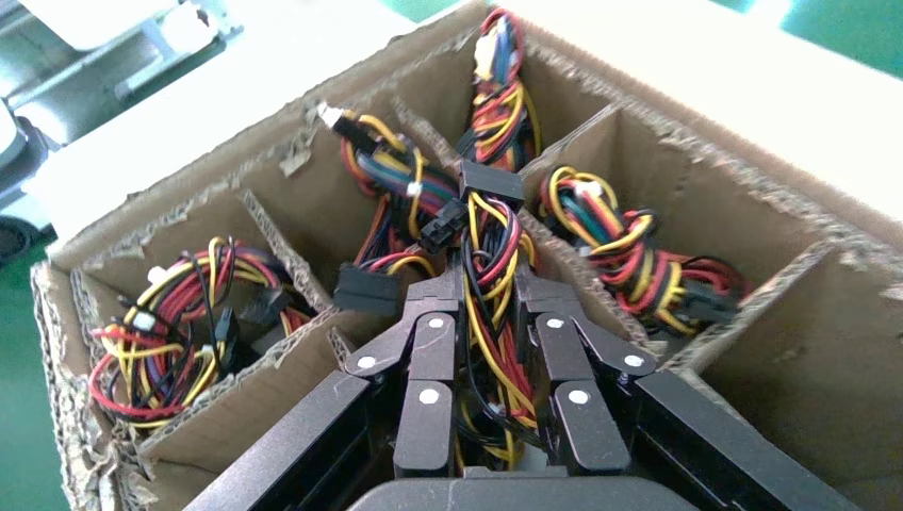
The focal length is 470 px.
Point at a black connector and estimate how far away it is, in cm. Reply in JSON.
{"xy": [367, 292], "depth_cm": 17.8}
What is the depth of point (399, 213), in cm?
21.8
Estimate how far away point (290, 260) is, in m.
0.20
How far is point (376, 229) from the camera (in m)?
0.28
